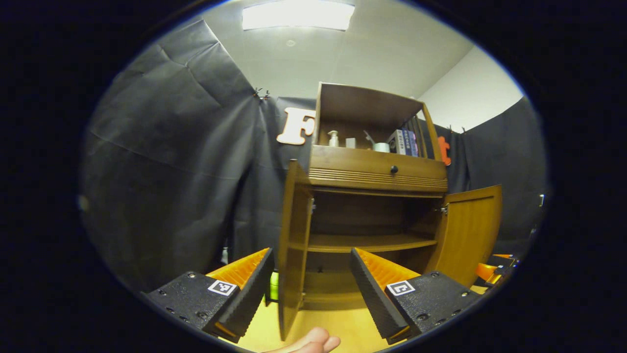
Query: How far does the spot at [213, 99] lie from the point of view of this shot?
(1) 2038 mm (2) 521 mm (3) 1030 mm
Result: (2) 521 mm
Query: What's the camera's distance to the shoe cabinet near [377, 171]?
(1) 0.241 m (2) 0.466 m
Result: (2) 0.466 m
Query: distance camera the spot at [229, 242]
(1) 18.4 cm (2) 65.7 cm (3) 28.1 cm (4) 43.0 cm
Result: (2) 65.7 cm
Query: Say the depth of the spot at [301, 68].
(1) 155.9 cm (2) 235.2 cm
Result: (1) 155.9 cm
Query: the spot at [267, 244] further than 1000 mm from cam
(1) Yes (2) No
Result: (2) No
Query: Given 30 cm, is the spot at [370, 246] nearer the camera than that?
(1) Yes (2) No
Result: (2) No
